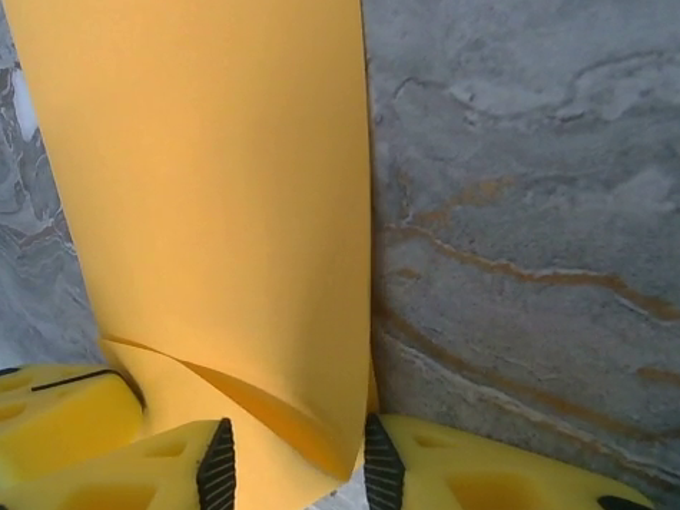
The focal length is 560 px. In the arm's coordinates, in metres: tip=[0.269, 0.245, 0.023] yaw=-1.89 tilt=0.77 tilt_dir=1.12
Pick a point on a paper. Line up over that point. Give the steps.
Paper: at (185, 17)
Spot straight below the gripper: (326, 422)
Offset right in the image ≈ -0.028 m
Offset up in the image ≈ 0.066 m
Image right, in the arm's axes = (cos(yaw), sin(yaw)) = (cos(-1.89), sin(-1.89)) = (-0.314, -0.949)
Image up, in the arm's axes = (-sin(yaw), cos(yaw)) = (0.949, -0.314)
Move = offset right * image right + offset up * image up = -0.028 * (-0.314, -0.949) + 0.066 * (0.949, -0.314) = (0.071, 0.006) m
New position = tip + move = (0.269, 0.245) + (0.071, 0.006) = (0.340, 0.251) m
Distance to move = sqrt(0.071^2 + 0.006^2) = 0.071 m
Lined up before the move (within 0.02 m)? 0.071 >= 0.02, so no
